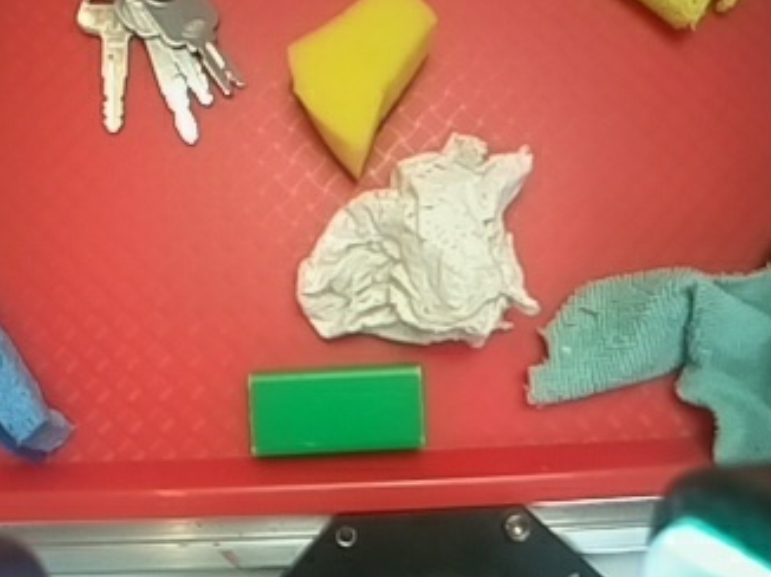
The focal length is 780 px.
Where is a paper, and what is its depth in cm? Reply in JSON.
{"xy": [422, 242], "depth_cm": 25.6}
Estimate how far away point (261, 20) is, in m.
0.30
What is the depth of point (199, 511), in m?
0.27
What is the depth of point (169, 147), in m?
0.29
